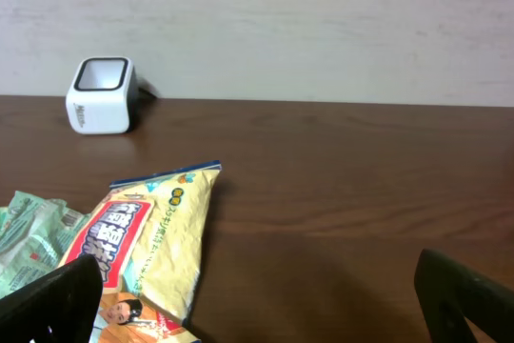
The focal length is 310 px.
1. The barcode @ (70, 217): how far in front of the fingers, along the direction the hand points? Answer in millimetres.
Roughly 175 mm.
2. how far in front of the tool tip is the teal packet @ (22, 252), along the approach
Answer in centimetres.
Roughly 11.8 cm.
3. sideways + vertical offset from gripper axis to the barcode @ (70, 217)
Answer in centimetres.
Left 17.6 cm, then down 9.2 cm.
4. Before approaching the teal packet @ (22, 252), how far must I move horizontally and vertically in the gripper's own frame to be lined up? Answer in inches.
Left 7.1 in, then down 3.4 in.
